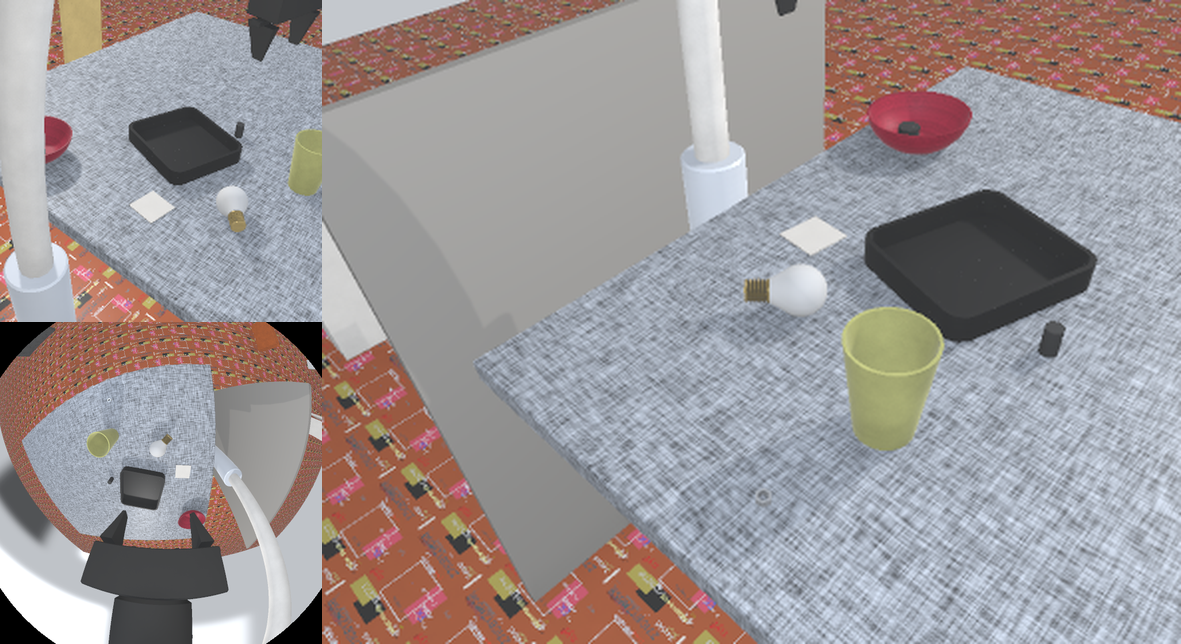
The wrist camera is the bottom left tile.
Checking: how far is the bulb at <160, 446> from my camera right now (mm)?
353
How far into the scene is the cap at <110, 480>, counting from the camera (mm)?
466
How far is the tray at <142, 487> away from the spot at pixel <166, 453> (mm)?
187
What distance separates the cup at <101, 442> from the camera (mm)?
356
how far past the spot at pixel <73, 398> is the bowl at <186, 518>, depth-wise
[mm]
339
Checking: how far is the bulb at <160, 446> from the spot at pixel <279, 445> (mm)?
511
